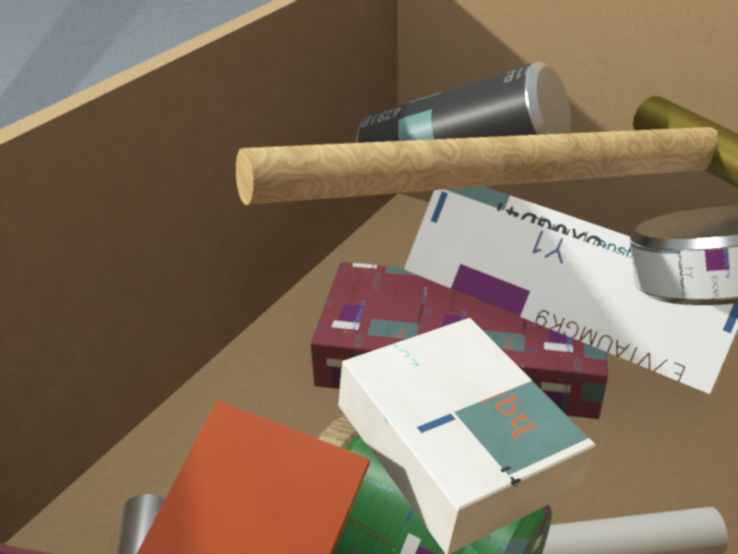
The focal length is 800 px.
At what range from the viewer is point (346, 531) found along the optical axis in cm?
34.4

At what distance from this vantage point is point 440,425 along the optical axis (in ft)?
1.08

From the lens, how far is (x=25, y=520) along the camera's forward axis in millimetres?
461

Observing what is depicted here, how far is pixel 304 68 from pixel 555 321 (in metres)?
0.24

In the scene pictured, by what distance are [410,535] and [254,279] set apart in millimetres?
293

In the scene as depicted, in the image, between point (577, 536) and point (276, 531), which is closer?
point (276, 531)

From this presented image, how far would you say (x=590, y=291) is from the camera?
0.50 meters

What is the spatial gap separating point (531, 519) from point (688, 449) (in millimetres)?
205

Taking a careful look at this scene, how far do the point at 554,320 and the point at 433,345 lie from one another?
16.5 cm

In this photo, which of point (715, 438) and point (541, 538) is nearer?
point (541, 538)

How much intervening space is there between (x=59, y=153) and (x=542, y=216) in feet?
0.95

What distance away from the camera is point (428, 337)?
37.2cm

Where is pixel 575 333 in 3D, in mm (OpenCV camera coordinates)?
(129, 36, 502)

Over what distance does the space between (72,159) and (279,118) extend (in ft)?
0.58

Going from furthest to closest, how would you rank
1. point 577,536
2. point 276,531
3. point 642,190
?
1. point 642,190
2. point 577,536
3. point 276,531

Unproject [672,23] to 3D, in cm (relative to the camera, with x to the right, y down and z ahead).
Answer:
(20.5, -17.1, 54.0)

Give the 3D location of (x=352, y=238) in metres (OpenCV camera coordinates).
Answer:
(-0.014, -0.033, 0.691)

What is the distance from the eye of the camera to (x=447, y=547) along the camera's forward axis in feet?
1.02

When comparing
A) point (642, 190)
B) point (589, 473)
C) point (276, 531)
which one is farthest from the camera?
point (642, 190)

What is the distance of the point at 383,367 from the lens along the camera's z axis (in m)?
0.35

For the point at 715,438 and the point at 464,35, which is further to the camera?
the point at 464,35

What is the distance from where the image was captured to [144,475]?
0.49 metres

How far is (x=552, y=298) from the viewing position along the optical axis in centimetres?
50.9
